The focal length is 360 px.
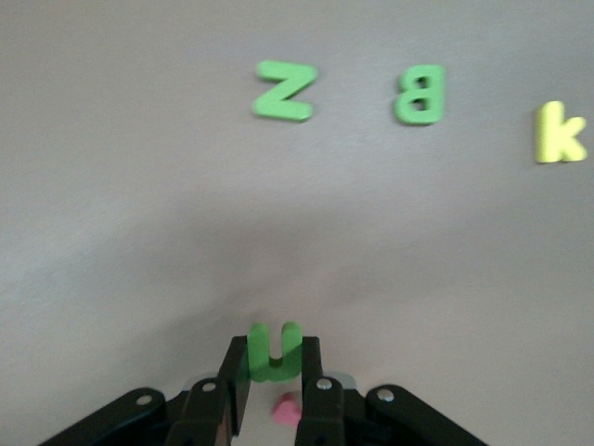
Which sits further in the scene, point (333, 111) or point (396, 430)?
point (333, 111)

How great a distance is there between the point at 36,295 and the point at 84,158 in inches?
3.55

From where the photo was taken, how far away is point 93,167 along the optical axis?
21.0 centimetres

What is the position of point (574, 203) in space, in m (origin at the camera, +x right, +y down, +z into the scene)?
(0.164, -0.013, 0.211)

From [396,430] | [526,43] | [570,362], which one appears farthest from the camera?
[570,362]

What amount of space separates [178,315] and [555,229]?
0.234 m

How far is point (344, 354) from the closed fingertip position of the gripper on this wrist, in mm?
74

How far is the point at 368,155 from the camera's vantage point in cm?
20.9

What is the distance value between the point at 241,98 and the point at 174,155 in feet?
0.168

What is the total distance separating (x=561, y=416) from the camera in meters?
0.227

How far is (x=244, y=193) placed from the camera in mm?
212

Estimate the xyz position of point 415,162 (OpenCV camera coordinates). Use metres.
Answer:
(0.068, -0.036, 0.209)

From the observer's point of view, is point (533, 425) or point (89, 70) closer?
point (89, 70)

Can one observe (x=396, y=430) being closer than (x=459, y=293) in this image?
Yes

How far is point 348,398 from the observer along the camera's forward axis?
117 millimetres

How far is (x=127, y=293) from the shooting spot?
0.717 feet

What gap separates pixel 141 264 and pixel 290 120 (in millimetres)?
124

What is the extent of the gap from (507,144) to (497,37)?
0.060m

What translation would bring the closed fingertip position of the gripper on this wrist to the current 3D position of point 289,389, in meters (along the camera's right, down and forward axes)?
(0.005, 0.044, 0.061)

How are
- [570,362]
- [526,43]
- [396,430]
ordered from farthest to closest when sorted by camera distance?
1. [570,362]
2. [526,43]
3. [396,430]

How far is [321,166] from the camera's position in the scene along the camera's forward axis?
21.0cm

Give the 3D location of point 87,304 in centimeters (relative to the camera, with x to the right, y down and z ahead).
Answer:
(-13.0, 4.9, 21.9)

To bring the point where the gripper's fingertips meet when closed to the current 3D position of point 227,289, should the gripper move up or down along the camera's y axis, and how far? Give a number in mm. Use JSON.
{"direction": "up", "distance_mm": 20}

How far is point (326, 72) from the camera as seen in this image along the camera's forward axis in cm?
20.4

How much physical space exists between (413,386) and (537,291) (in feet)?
0.315

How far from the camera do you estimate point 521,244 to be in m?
0.214

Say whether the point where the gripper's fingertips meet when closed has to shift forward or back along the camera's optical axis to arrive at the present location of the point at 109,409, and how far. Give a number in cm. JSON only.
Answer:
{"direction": "back", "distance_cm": 5.9}
